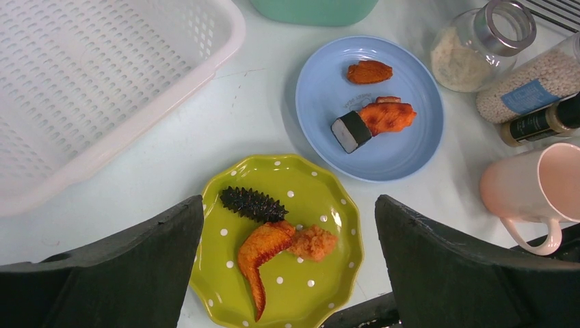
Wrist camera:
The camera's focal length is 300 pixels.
**Which of the blue plate near <395, 154> or the bottle near <555, 119> is nearest the gripper's fingertips?
[a] the blue plate [b] the bottle**
a

**Lateral offset, tool tip to the jar near <542, 82>?
[a] right 0.293 m [b] left 0.293 m**
a

**I need to center on the green plate near <307, 188>. Shift left or right?
[a] left [b] right**
b

**How far forward of the tool tip is the green plate near <307, 188>, along the tool axis?
[a] 0.028 m [b] 0.074 m [c] 0.045 m [d] 0.121 m**
d

**Would moving the gripper 0.35 m in its pointing direction leave it still before the jar near <542, 82>?
[a] Yes [b] No**
b

